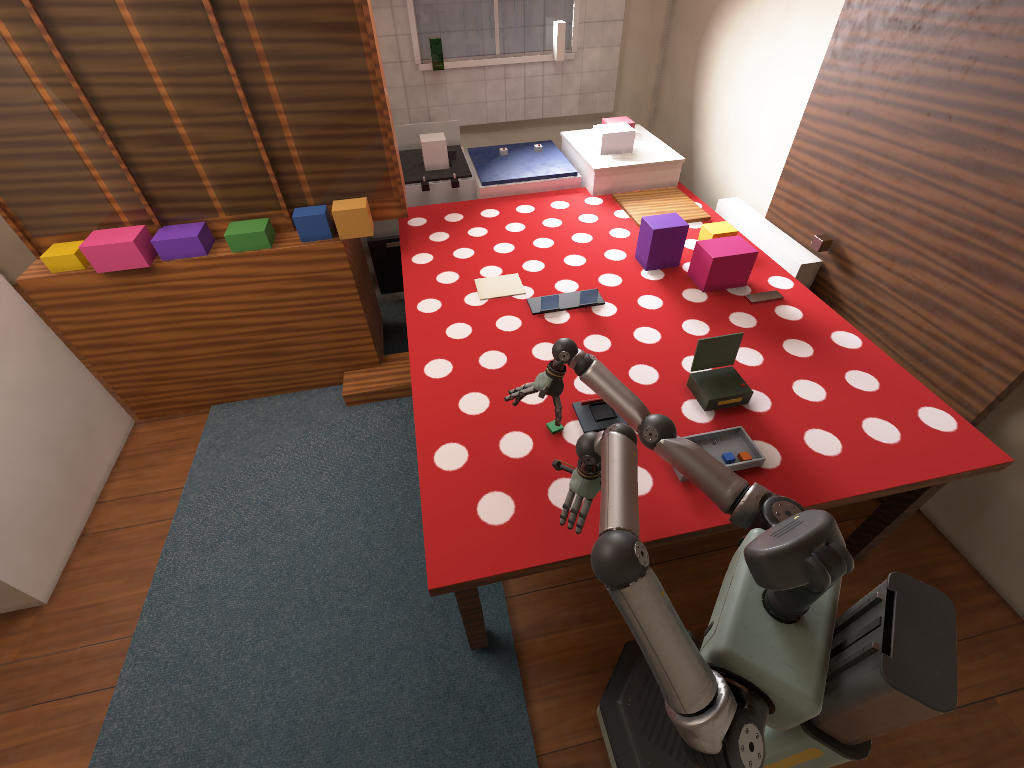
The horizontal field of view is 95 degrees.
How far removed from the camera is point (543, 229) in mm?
2658

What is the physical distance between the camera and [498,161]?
317.6 cm

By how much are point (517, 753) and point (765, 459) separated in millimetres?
1286

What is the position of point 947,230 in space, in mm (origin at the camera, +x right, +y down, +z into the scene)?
(1642, -579, 1756)

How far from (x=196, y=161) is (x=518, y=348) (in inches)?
65.29

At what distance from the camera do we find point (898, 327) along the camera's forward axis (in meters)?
2.007

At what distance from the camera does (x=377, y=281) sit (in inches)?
133.47

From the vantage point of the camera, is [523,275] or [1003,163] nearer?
[1003,163]

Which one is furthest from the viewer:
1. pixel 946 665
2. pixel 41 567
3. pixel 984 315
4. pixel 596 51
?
pixel 596 51

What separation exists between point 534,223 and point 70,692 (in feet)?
9.612

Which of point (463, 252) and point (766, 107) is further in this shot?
point (766, 107)

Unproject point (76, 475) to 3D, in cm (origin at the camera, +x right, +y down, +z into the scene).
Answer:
(-211.7, 44.5, 226.4)

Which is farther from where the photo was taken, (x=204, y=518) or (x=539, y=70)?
(x=539, y=70)

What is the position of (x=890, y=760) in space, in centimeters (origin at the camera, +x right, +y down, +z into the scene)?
(126.8, 126.1, 156.0)

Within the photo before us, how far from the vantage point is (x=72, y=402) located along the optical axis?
2.313 meters

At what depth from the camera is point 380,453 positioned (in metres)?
2.501

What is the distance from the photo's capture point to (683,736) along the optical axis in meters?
0.782

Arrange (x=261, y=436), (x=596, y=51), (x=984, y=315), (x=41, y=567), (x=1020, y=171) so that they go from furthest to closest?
(x=596, y=51), (x=261, y=436), (x=41, y=567), (x=984, y=315), (x=1020, y=171)

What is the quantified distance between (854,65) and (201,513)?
3610 millimetres

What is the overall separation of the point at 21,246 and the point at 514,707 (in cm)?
493.8

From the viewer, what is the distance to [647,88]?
12.633ft

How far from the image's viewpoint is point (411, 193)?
301.2 cm

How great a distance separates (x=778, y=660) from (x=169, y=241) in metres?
2.662
